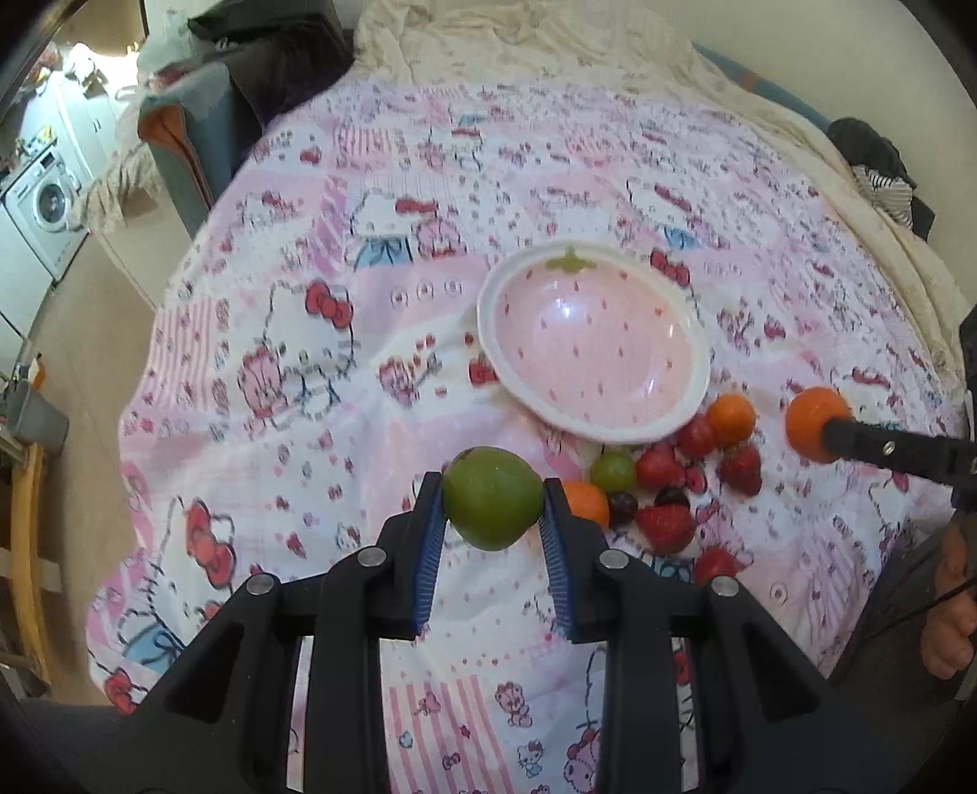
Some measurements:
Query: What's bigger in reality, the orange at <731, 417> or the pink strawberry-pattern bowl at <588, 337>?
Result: the pink strawberry-pattern bowl
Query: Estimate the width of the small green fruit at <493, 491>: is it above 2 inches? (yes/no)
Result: no
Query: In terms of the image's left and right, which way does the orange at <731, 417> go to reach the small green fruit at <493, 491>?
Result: left
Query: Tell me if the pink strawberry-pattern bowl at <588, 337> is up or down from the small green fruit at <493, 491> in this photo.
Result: up
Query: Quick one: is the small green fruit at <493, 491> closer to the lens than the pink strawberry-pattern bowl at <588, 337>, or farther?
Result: closer
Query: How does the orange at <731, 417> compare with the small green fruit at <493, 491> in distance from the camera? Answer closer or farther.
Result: farther
